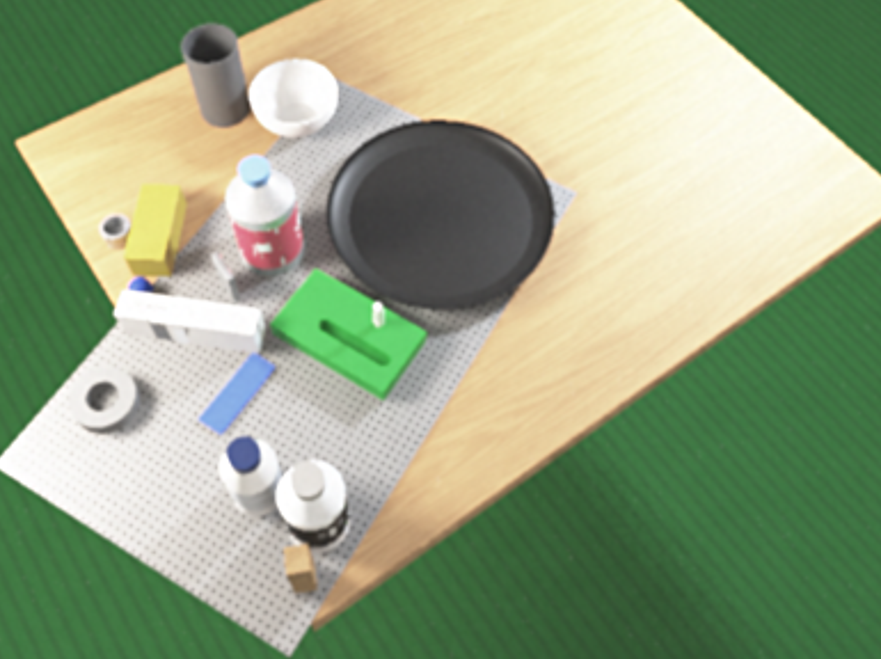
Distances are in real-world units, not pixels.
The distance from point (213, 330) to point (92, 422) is 0.14 m.
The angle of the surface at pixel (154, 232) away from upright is 89°.
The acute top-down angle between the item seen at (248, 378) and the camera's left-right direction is 58°.
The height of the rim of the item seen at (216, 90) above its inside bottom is 0.10 m.
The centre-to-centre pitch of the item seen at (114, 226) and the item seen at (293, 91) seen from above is 0.25 m.
